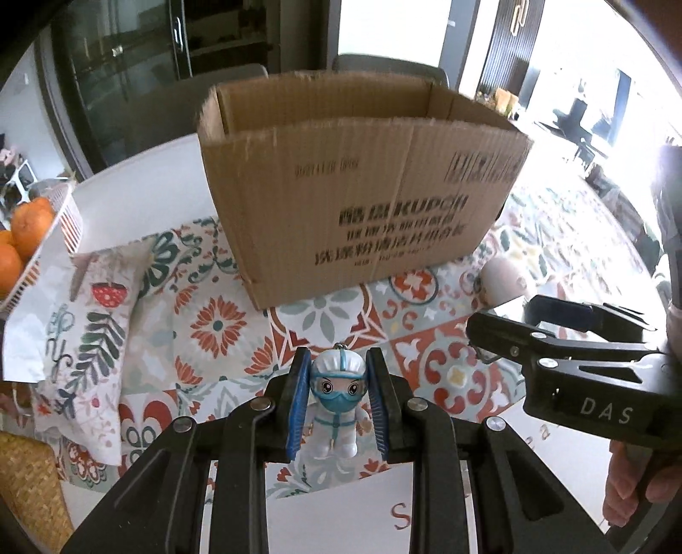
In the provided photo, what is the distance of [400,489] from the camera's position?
0.495 ft

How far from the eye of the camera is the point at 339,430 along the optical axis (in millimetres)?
102

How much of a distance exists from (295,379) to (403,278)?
0.180 m

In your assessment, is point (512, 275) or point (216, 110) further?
point (512, 275)

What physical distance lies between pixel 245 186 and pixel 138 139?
579 millimetres

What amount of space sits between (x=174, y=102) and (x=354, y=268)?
0.568 meters

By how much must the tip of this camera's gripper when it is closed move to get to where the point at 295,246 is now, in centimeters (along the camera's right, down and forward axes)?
(-2.7, -6.2, 3.1)

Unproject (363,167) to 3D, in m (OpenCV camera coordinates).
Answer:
(0.013, -0.063, 0.125)

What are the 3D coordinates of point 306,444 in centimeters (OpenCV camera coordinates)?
(-2.3, 11.3, 16.7)

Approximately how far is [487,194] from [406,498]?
24.4cm

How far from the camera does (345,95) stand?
0.669 feet

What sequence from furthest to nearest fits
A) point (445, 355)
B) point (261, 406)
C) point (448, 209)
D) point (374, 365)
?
point (445, 355) → point (448, 209) → point (374, 365) → point (261, 406)

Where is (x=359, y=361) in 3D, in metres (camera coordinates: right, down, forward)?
(0.009, 0.030, 0.108)

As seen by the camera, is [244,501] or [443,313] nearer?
[244,501]

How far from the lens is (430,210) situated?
0.171 metres

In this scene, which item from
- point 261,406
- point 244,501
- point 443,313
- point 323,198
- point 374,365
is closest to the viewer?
point 244,501

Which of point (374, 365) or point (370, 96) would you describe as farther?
point (370, 96)

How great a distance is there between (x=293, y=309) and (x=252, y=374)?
0.066 metres

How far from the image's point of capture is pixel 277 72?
1066mm

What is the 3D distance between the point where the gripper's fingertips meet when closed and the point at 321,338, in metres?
0.083

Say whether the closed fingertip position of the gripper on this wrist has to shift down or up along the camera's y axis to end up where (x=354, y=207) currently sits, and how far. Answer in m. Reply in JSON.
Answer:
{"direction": "up", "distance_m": 0.083}

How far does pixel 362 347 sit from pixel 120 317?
218 millimetres

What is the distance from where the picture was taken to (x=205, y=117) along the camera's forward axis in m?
0.109

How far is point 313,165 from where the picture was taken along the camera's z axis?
4.54 inches

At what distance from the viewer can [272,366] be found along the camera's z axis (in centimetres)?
19.8

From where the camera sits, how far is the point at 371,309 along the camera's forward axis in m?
0.229

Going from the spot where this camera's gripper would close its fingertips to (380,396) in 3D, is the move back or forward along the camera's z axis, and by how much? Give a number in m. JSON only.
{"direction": "back", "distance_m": 0.050}
